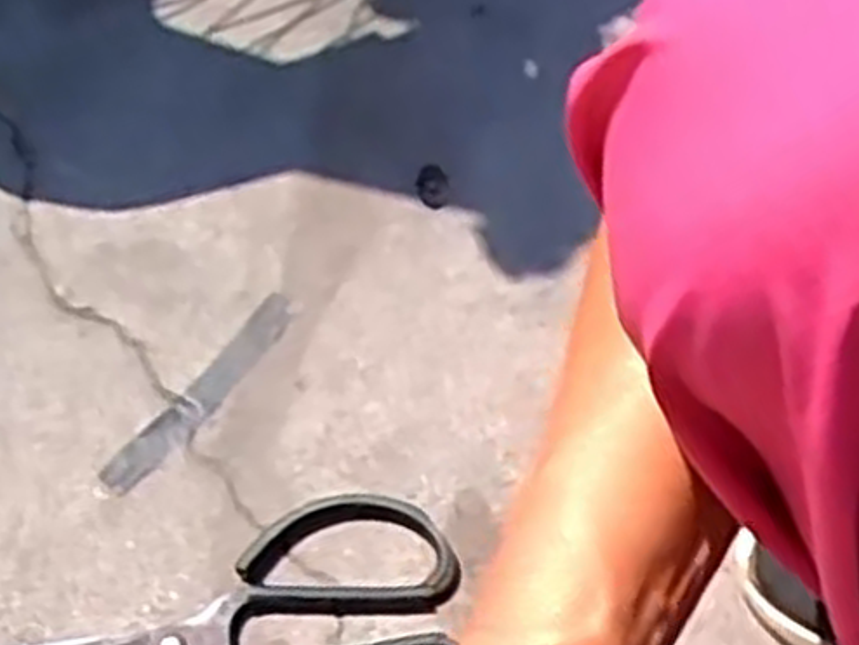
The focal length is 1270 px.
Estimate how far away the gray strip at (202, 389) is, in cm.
61.6
